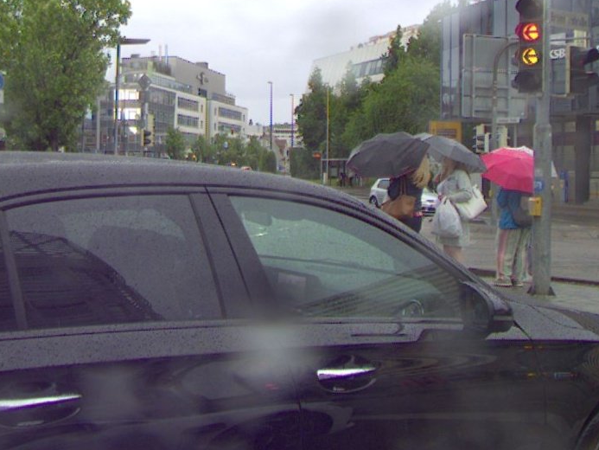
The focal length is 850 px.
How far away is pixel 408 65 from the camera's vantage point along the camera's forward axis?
70551 millimetres

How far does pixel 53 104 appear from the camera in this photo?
29.8 meters

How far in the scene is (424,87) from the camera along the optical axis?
70.7 meters

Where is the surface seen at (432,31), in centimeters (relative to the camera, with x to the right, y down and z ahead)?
(1114, -1629, 7679)

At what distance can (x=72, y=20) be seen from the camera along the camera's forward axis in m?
29.1

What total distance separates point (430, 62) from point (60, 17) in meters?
51.0

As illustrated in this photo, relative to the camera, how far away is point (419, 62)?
233 ft

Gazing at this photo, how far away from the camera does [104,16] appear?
1163 inches

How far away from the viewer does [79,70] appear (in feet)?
109

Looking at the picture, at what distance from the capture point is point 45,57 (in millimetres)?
28864

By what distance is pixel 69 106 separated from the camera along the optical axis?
29330mm

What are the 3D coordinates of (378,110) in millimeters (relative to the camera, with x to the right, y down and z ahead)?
(6072, -9088, 71617)

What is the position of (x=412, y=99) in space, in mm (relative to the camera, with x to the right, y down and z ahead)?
(8613, -9672, 70092)
